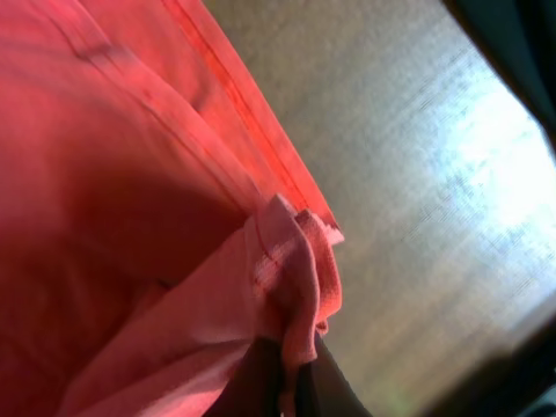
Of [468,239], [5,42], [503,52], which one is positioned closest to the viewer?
[5,42]

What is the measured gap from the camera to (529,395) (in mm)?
227

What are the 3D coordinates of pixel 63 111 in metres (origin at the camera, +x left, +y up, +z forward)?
(0.096, 0.043, 0.170)

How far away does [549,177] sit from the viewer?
0.674 ft

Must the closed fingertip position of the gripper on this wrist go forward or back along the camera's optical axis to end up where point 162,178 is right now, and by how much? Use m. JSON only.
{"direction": "forward", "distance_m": 0.086}

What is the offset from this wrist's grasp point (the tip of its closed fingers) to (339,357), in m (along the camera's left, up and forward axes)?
(-0.036, -0.055, 0.131)

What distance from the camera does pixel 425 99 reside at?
187 millimetres

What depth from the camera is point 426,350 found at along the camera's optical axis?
0.23 meters

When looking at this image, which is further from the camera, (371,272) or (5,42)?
(371,272)

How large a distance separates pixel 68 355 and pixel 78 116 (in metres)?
0.13

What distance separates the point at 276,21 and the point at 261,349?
0.485 ft

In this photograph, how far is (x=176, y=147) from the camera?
0.577 ft

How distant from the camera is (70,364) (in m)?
0.20

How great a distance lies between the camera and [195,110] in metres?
0.17

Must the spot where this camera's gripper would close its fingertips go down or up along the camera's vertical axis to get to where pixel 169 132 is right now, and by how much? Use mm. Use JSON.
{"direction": "up", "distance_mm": 69}

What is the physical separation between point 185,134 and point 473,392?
0.793 ft

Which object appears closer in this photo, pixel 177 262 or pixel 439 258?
pixel 177 262

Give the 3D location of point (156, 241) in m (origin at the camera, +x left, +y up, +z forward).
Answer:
(0.060, -0.017, 0.189)

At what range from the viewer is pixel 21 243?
187mm

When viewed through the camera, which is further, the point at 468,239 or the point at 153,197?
the point at 468,239

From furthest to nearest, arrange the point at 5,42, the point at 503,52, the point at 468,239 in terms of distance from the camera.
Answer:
1. the point at 468,239
2. the point at 503,52
3. the point at 5,42

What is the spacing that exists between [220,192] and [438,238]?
0.12 metres

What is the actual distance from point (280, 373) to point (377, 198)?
14.0 centimetres

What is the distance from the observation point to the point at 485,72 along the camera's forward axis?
0.610 feet

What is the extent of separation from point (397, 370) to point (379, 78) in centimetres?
17.4

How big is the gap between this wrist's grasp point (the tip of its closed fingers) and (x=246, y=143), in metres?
0.11

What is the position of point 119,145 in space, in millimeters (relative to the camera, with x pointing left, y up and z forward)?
(73, 29, 175)
